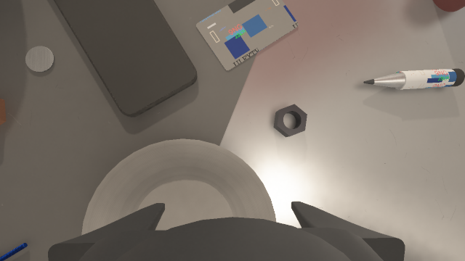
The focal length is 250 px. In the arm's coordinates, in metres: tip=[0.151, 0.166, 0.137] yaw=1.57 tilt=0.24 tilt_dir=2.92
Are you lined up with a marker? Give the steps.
Marker: at (421, 79)
Where the gripper would land: (222, 186)
Offset right in the image ≈ 0.185 m
Offset up in the image ≈ 0.096 m
Image right, in the arm's axes = (cos(yaw), sin(yaw)) = (cos(1.57), sin(1.57)) = (0.001, 1.000)
Image up, in the arm's axes = (-sin(yaw), cos(yaw)) = (-1.000, 0.001)
Move = offset right × image right + offset up × image up = 0.185 × (0.001, 1.000) + 0.096 × (-1.000, 0.001) = (-0.096, 0.185) m
New position = tip + move = (0.151, 0.166) + (-0.096, 0.185) = (0.055, 0.351) m
Length of the move = √((-0.096)² + 0.185²) = 0.208 m
Lined up (within 0.02 m)? 0.208 ≥ 0.02, so no
